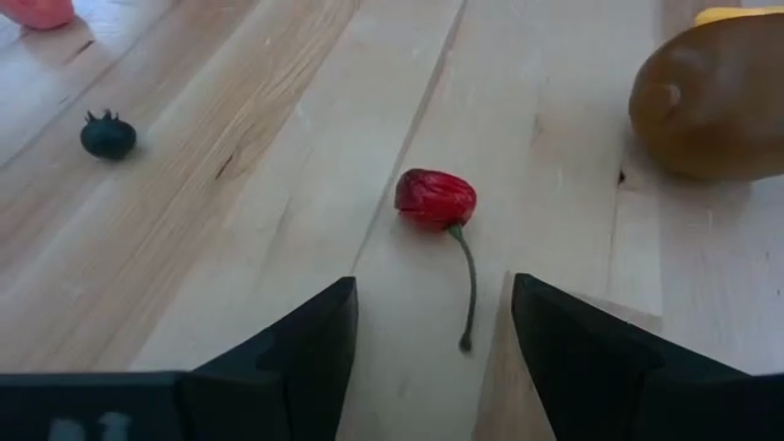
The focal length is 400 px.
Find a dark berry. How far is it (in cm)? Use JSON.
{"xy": [109, 135], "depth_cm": 12.6}
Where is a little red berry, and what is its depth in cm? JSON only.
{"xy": [436, 197], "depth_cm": 11.1}
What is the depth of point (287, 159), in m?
0.137
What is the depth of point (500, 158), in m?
0.142
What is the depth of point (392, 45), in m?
0.171
